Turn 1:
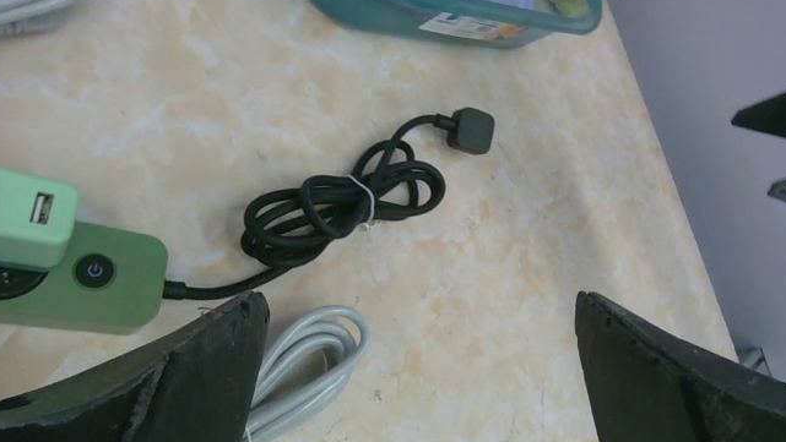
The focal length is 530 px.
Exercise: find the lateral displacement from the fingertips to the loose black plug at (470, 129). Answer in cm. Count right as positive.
4.1
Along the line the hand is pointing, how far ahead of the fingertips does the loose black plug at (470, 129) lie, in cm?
26.7
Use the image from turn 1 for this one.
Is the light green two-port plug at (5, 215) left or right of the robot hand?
left
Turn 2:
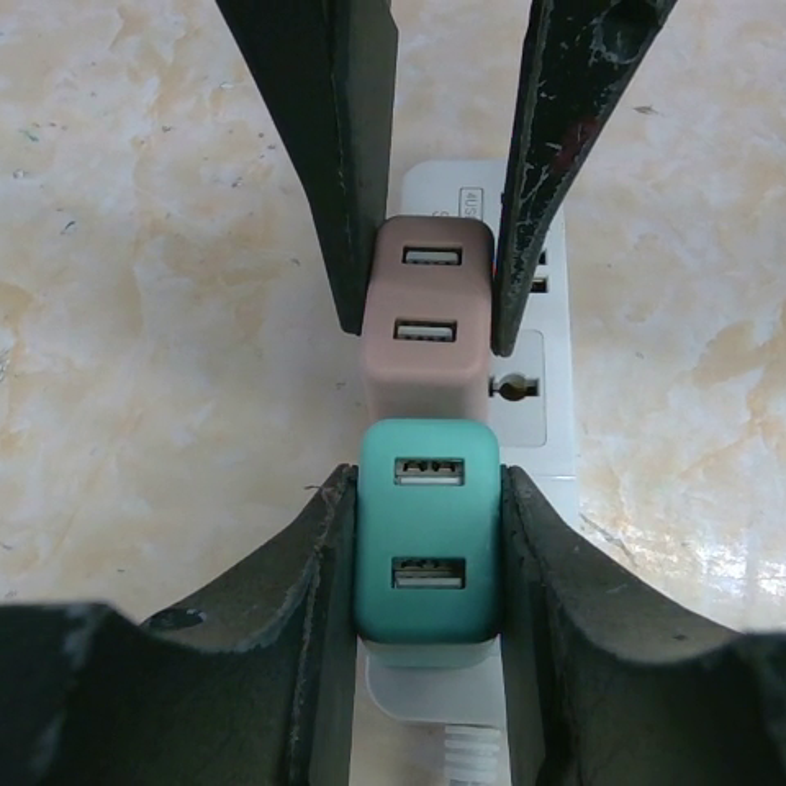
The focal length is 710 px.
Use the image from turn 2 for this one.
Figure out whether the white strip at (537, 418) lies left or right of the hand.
right
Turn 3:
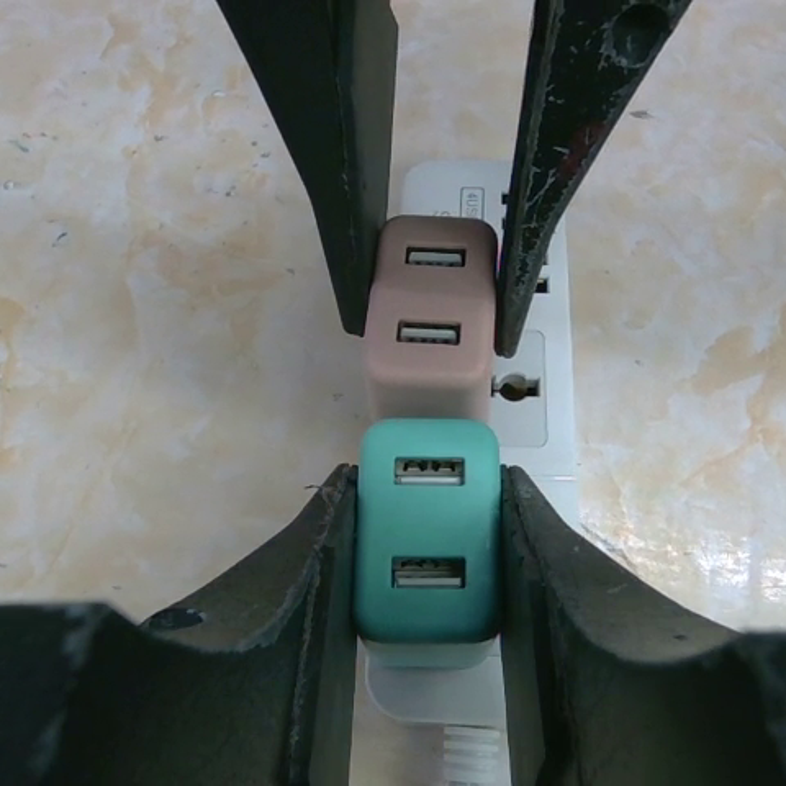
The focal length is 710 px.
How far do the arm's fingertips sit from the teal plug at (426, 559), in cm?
3.1
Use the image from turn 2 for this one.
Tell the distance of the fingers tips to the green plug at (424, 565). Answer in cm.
3.1
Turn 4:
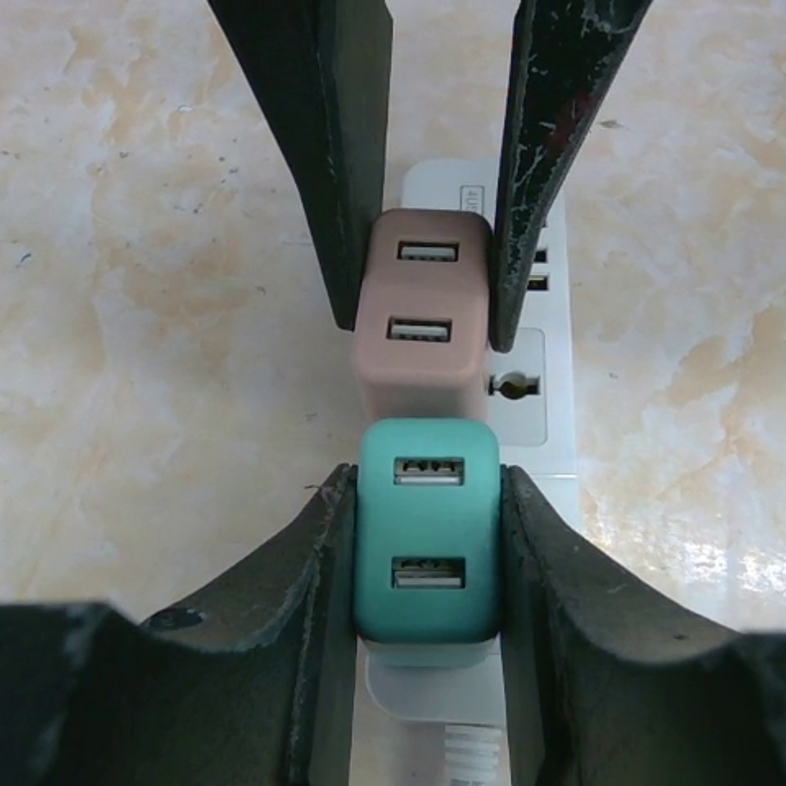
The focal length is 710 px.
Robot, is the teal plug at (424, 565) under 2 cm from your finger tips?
no
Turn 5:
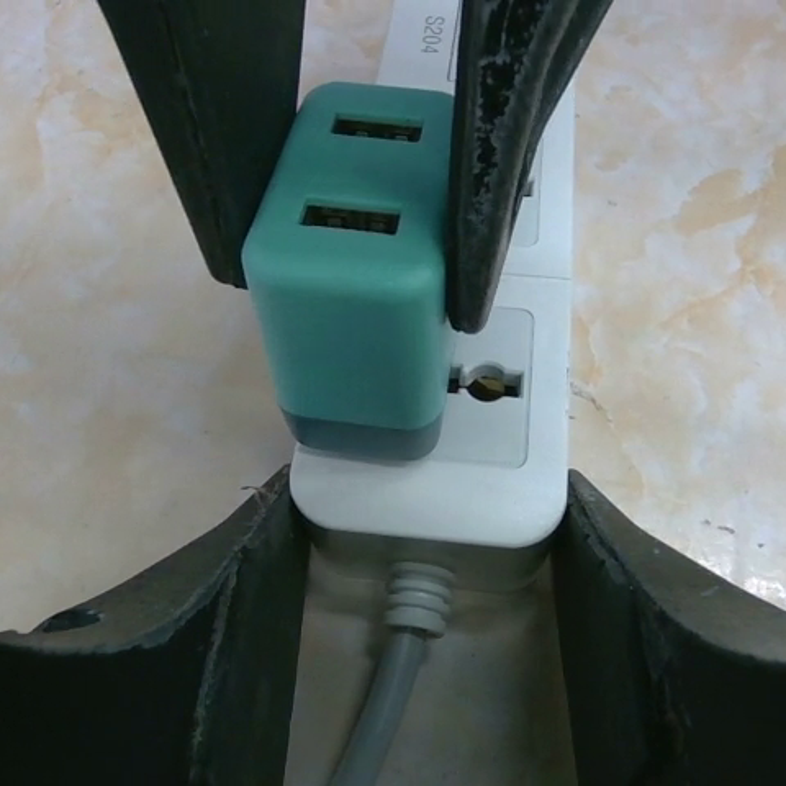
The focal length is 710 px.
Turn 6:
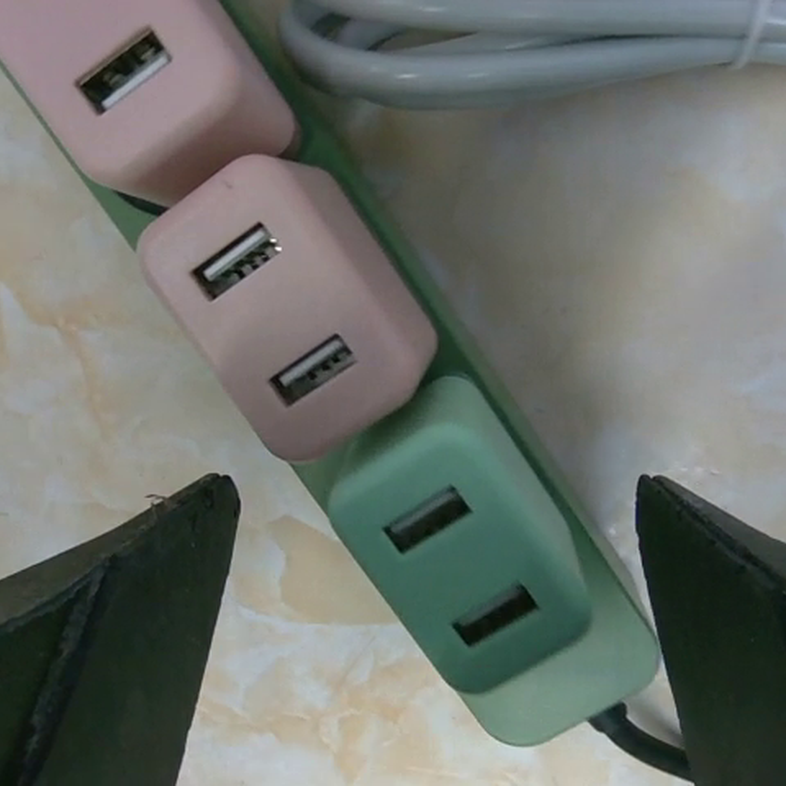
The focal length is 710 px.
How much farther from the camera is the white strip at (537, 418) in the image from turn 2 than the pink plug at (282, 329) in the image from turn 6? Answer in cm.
10.4
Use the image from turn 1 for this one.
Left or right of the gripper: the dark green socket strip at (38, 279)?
left
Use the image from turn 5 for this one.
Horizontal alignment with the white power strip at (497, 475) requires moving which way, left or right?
right
